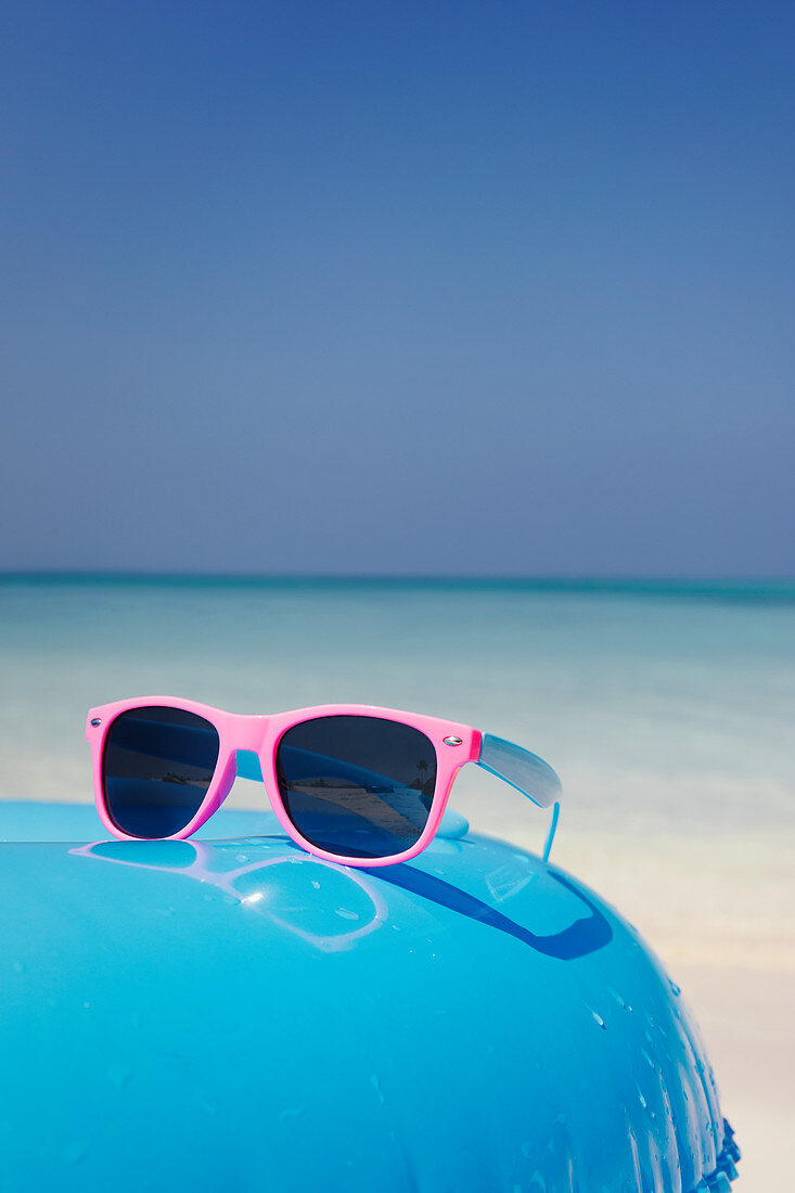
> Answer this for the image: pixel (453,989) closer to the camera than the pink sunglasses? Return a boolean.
True
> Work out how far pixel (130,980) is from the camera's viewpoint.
379mm
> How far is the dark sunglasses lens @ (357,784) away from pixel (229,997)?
114mm
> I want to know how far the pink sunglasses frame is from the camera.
491mm
